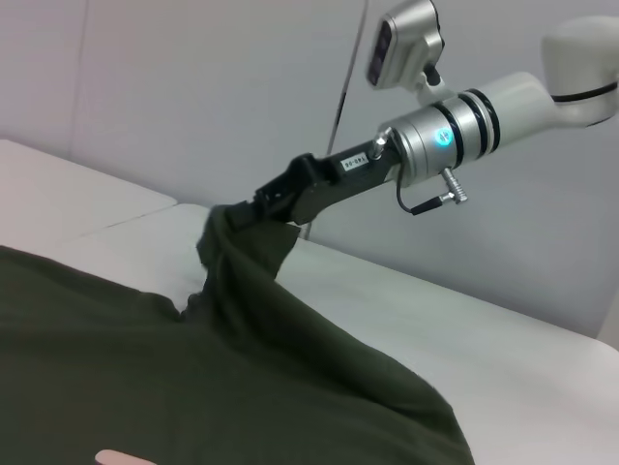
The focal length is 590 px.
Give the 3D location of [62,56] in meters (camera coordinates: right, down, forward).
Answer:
(-0.347, -0.259, 0.857)

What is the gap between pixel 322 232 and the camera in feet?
2.653

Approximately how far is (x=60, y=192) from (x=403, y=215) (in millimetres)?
437

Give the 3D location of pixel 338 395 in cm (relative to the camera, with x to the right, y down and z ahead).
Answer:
(2.5, 11.4, 42.3)

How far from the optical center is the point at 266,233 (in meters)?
0.502

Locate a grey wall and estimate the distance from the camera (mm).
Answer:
[193, 86], 813 mm

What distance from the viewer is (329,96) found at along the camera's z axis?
76.5 centimetres

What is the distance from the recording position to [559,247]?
2.394 ft

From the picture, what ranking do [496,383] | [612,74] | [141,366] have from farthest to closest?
[496,383]
[612,74]
[141,366]

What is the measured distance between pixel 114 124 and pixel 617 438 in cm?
72.7

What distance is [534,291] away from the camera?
0.750m

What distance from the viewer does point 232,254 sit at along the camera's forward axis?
480 mm

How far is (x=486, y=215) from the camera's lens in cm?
74.4

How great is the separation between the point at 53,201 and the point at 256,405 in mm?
433

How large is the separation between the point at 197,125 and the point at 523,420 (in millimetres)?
562

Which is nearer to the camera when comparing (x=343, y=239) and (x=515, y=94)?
(x=515, y=94)

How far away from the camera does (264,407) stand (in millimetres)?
398
